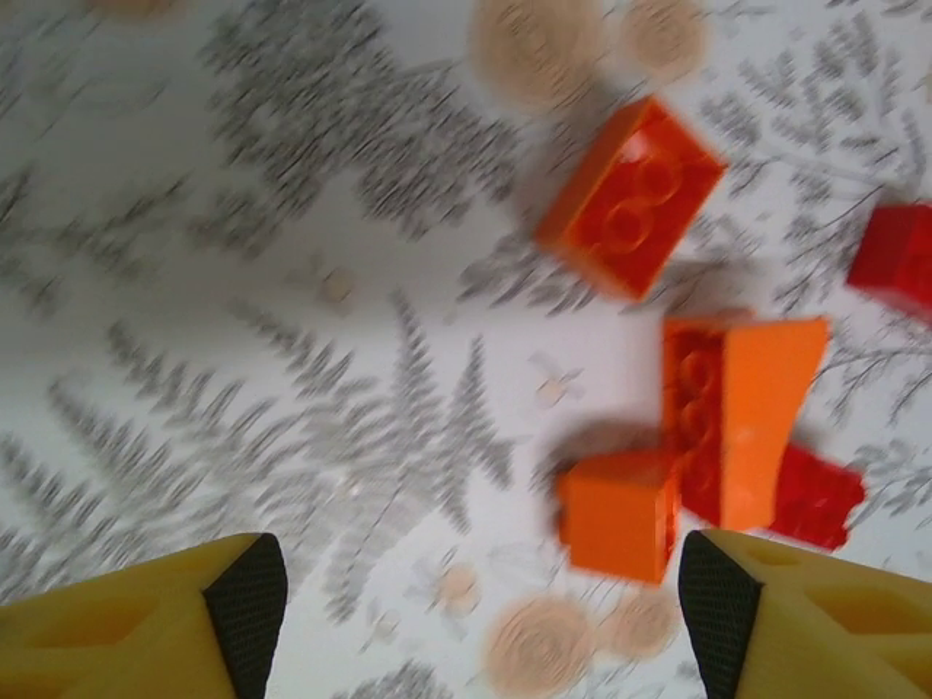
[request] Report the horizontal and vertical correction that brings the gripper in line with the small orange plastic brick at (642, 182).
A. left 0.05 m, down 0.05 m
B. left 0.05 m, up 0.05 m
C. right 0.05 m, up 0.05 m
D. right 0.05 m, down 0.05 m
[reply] C.
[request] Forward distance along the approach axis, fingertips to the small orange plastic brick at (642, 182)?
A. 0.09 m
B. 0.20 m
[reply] A.
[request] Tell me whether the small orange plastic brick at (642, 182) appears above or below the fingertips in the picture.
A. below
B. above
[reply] B.
